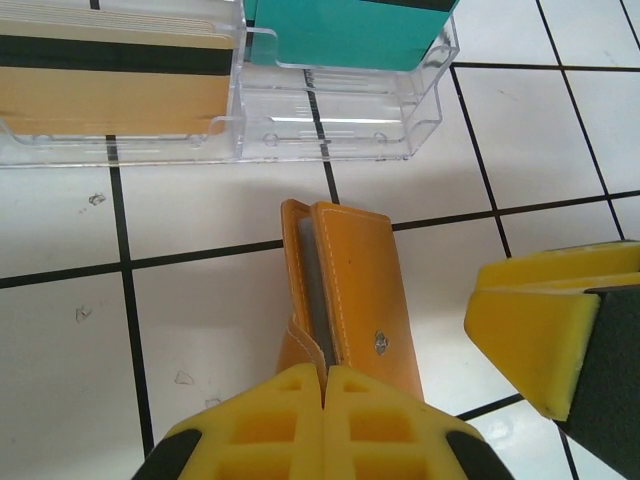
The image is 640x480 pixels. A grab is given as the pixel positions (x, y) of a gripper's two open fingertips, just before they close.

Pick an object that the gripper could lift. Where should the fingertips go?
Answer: [[422, 56], [462, 81]]

